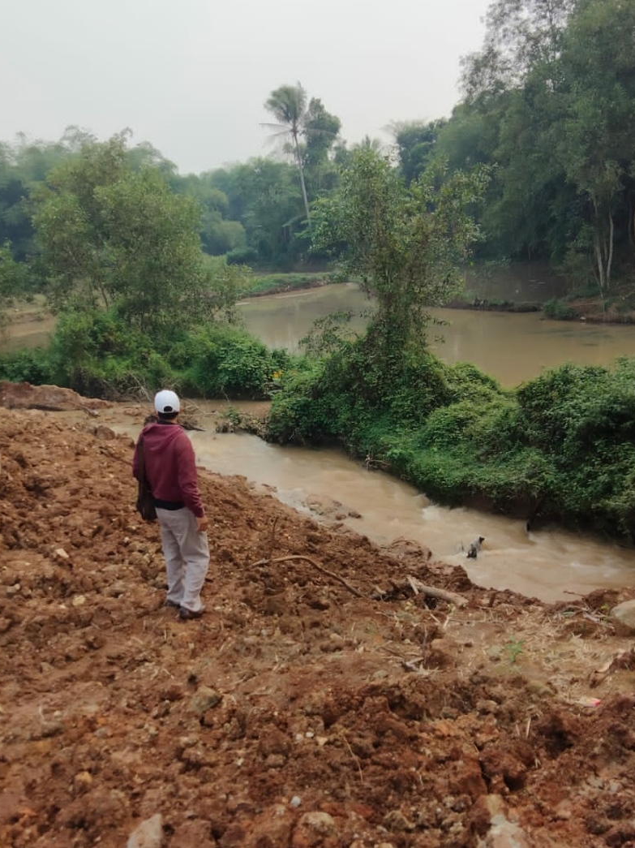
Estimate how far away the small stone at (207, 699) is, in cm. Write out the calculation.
Edges: (214, 689), (195, 714)
True span ≈ 16.6 cm
Span in the image = sqrt((214 - 195)^2 + (714 - 689)^2) = 31 px
Focal length ≈ 660 px
Distance from the camera = focal length * true span / span in the image = 660 * 16.6 / 31 = 353.4 cm
